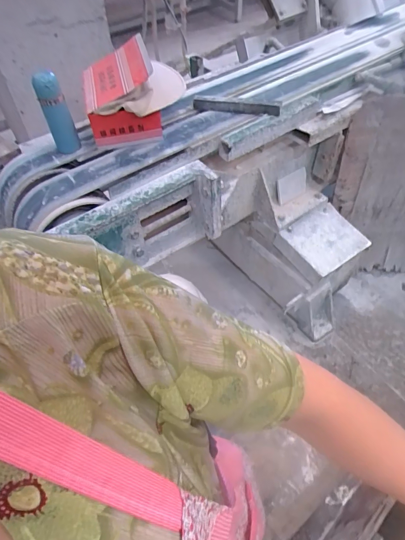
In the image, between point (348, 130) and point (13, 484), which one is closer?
point (13, 484)

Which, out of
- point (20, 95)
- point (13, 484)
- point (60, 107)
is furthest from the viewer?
point (20, 95)

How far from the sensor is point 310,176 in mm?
1429

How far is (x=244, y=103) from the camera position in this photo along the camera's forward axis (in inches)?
44.00

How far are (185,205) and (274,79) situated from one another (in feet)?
2.030

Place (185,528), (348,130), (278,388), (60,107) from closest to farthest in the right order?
(185,528) < (278,388) < (60,107) < (348,130)

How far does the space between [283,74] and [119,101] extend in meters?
0.681

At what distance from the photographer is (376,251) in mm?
1614

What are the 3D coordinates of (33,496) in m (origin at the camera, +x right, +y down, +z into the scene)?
(-0.078, 0.104, 0.169)

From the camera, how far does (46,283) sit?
177 mm

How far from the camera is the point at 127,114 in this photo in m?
0.949

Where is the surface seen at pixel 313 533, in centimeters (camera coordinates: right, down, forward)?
(31.3, 74.3, 102.9)

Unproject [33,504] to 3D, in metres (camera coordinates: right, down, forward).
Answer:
(-0.078, 0.108, 0.169)

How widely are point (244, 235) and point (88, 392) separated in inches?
52.74

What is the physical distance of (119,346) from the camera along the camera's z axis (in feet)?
0.621

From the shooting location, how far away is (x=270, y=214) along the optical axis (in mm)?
1314

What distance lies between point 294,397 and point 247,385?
0.167 ft

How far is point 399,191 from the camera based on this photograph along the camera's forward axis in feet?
4.550

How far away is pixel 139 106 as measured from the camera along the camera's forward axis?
0.950 metres

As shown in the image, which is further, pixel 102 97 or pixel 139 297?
pixel 102 97

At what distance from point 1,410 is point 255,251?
135.6 cm

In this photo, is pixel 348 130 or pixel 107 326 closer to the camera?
pixel 107 326

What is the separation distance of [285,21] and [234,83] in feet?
1.678
